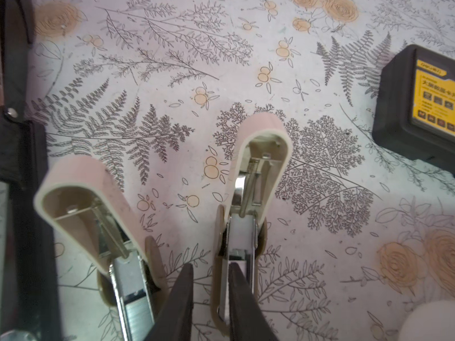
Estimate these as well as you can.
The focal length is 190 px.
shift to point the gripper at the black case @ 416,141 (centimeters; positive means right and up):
[+15.3, +3.9]
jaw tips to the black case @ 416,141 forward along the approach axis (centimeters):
7.0
